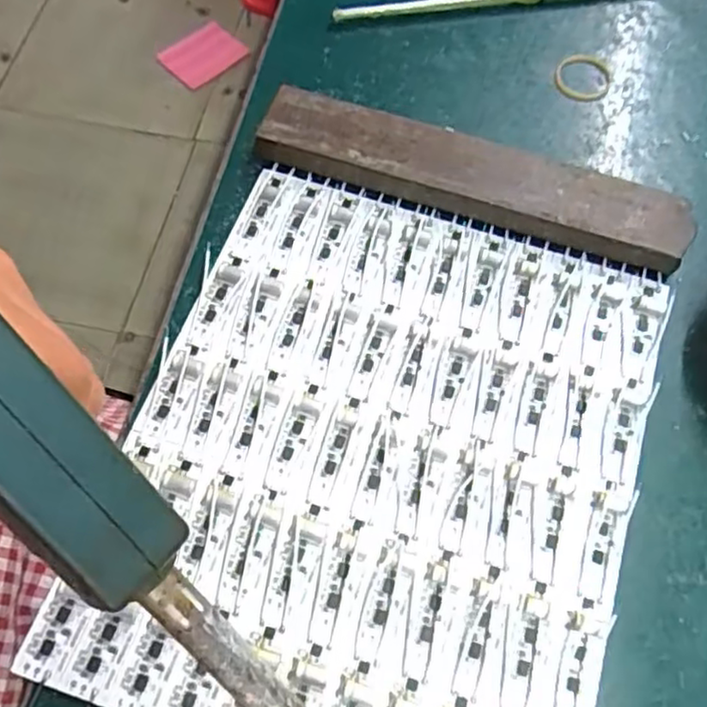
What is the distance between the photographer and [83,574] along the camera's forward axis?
0.516 ft

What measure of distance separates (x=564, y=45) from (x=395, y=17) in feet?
0.30

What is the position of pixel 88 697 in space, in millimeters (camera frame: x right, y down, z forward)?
(-91, 119, 234)

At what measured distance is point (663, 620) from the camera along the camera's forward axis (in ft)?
0.79

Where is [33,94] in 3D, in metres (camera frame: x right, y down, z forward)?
(-0.599, -0.484, 1.287)

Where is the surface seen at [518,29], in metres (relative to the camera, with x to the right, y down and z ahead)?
(0.089, -0.174, 0.358)

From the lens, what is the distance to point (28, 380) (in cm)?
15.4

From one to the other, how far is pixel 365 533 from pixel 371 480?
0.067 ft

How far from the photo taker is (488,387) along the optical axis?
27.8 cm

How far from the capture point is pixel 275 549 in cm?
25.4

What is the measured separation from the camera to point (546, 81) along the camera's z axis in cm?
34.4

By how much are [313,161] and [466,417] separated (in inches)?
5.48

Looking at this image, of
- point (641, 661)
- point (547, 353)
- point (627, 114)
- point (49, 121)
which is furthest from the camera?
point (49, 121)

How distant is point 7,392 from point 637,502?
220 mm

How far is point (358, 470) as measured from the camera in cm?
26.6

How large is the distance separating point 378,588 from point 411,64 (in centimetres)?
25.9

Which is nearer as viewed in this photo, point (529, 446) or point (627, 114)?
point (529, 446)

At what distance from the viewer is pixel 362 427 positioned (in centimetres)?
27.1

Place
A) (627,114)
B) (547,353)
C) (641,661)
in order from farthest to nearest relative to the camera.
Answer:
(627,114), (547,353), (641,661)

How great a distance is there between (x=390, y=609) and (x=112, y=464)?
12.8 cm

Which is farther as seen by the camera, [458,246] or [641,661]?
[458,246]

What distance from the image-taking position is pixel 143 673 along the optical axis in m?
0.24

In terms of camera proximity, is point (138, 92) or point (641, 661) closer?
point (641, 661)
